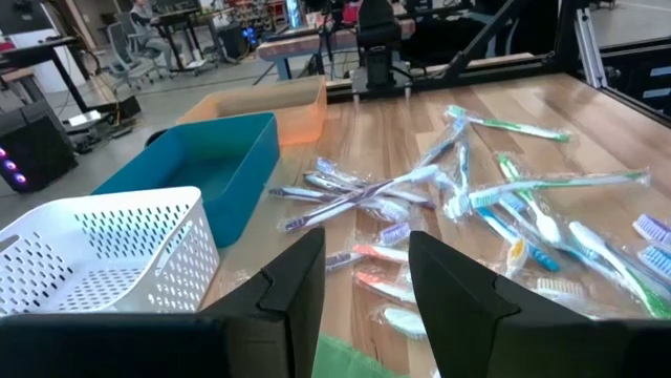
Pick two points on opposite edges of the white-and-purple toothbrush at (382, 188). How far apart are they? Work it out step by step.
Actual span: about 19.5 cm
Opposite edges: (284, 227), (436, 167)
Span in the image = sqrt((436 - 284)^2 + (227 - 167)^2) = 163 px
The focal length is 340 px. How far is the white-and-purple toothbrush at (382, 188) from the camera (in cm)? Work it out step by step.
Distance = focal length * actual span / span in the image = 340 * 19.5 / 163 = 40.7 cm
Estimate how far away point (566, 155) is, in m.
0.425
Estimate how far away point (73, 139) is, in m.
3.350
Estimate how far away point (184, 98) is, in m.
4.163
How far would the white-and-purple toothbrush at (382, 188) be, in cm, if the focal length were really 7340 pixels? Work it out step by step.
Distance = focal length * actual span / span in the image = 7340 * 19.5 / 163 = 878.1 cm
